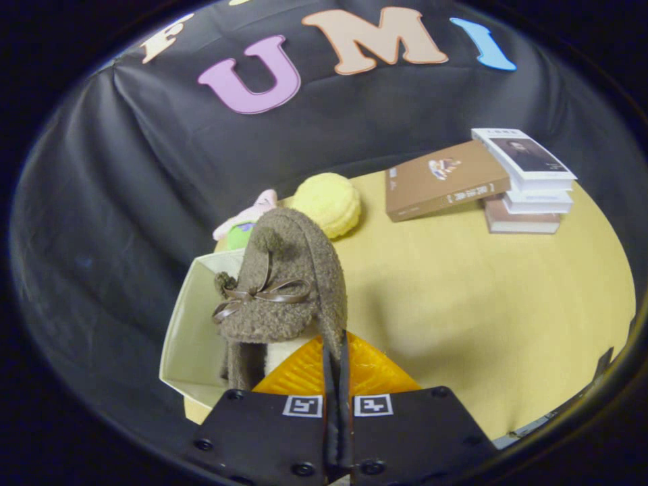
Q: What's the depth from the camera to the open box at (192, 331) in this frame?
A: 30.6 cm
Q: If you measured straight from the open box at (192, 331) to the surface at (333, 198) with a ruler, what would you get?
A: 38.9 cm
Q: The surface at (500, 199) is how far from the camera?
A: 32.9 cm
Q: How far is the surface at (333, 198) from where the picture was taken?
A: 42.9 cm
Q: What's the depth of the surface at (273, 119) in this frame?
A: 58.9 cm
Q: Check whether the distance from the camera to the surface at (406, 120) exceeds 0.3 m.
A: Yep
